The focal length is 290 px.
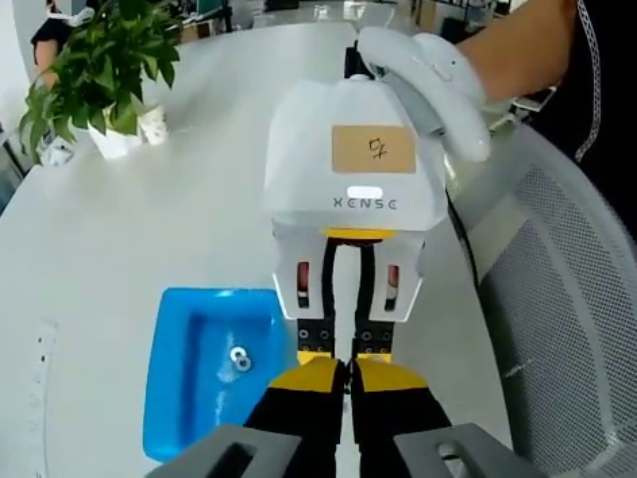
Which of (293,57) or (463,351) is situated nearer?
(463,351)

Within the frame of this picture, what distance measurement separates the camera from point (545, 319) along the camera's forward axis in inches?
8.71

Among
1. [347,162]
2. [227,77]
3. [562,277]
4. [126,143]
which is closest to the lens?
[347,162]

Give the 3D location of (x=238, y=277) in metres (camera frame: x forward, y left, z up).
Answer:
(0.316, 0.092, -0.044)

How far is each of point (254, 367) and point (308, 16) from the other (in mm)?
4983

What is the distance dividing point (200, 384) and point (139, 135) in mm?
530

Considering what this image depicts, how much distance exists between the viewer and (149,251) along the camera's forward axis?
34.2cm

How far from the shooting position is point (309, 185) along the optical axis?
8.6 cm

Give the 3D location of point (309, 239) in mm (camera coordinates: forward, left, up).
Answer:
(151, 5, 0)

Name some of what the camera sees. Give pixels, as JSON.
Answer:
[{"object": "mesh chair", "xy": [570, 312]}]

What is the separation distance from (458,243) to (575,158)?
0.183m

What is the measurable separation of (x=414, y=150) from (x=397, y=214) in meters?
0.021

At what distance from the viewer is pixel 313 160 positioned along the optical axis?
3.37 inches

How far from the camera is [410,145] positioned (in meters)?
0.082

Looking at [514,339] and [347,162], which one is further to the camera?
[514,339]

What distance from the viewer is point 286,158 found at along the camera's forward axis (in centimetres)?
9.0

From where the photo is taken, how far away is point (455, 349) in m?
0.251

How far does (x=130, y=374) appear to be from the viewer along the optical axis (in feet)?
0.791
